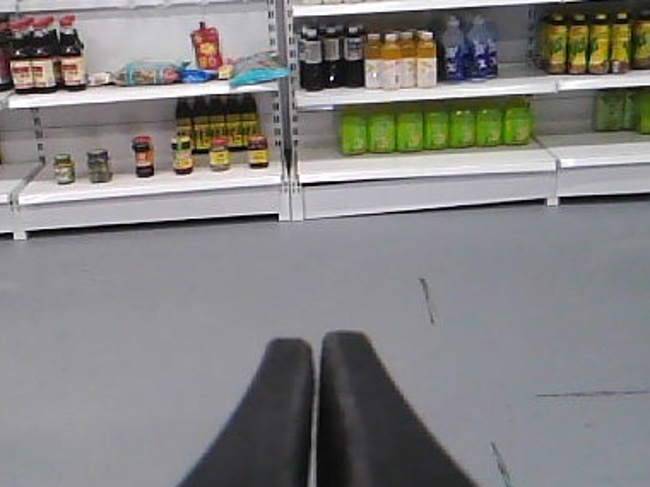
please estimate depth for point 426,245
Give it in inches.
102.7 in
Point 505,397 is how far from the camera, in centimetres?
182.3 cm
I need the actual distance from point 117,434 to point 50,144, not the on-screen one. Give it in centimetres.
162.7 cm
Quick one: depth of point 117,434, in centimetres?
175.6 cm
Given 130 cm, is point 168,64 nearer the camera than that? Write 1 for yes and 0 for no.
0
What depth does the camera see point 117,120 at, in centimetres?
304.7 cm
